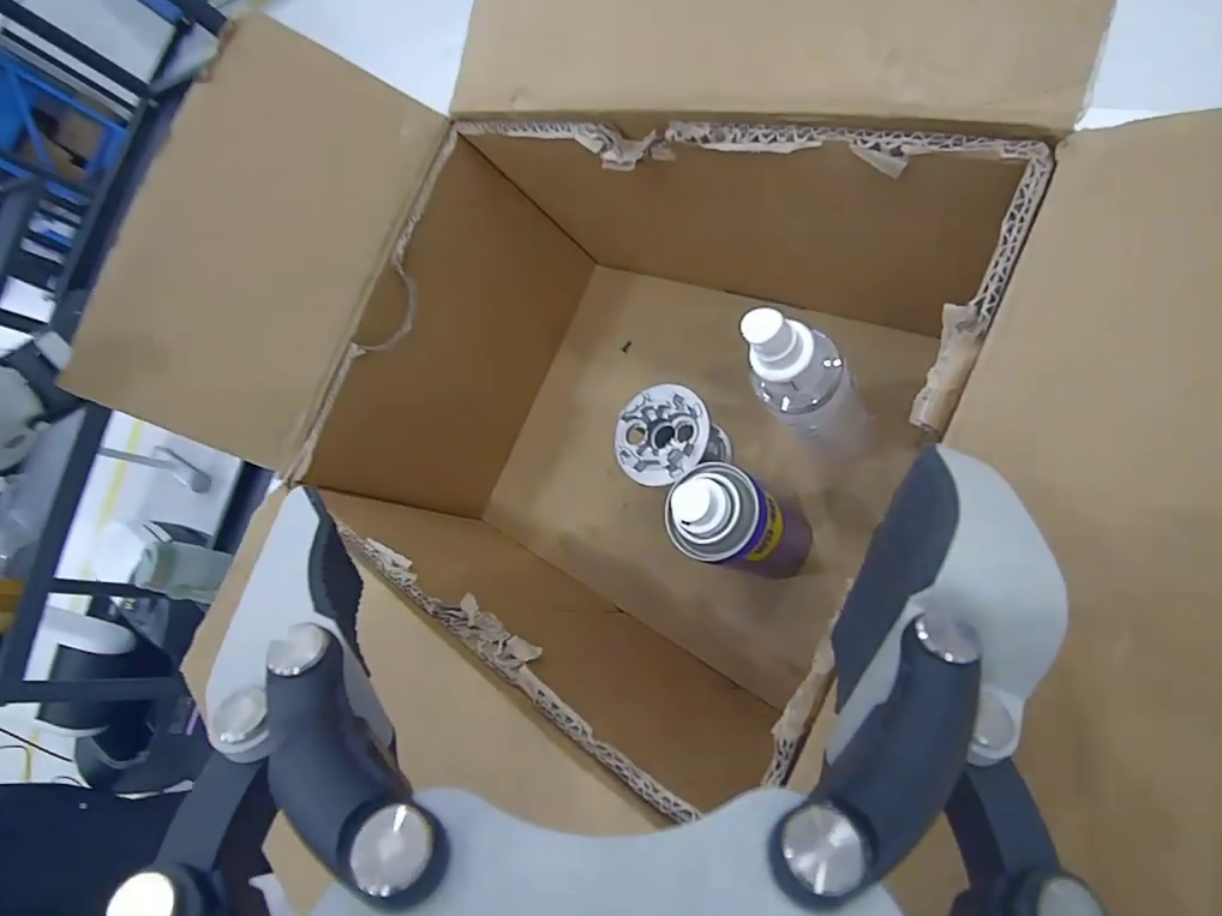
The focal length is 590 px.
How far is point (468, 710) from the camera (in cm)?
21.1
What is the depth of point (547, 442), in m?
0.43
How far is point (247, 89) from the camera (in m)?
0.28
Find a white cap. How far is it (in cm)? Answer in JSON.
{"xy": [764, 330], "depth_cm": 21.1}
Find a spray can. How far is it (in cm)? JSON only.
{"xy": [724, 520], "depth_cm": 23.9}
